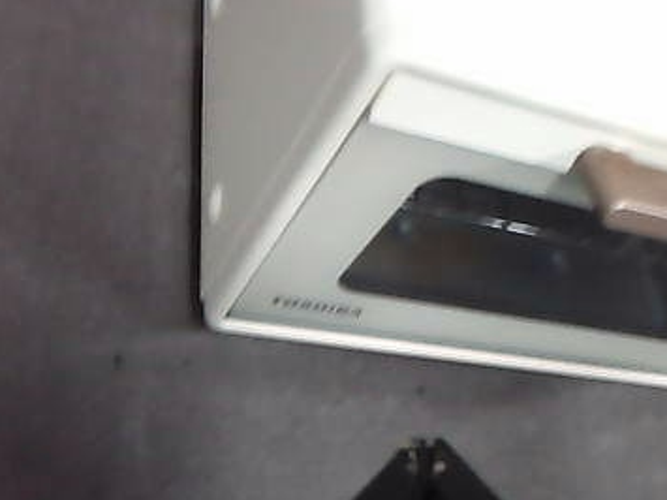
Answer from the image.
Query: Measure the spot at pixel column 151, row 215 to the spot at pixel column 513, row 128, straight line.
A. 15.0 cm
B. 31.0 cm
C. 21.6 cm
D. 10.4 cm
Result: C
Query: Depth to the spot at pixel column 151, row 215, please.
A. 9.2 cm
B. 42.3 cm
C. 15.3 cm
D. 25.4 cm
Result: B
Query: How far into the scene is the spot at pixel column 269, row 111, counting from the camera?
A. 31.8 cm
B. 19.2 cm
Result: A
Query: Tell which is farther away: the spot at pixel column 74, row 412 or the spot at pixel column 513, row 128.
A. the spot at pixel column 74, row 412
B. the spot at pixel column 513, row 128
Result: A
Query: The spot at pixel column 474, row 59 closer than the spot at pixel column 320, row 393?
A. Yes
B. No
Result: A
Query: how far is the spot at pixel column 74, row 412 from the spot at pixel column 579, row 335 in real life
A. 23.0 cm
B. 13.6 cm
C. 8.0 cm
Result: A
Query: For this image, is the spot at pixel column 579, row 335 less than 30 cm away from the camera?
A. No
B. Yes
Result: A
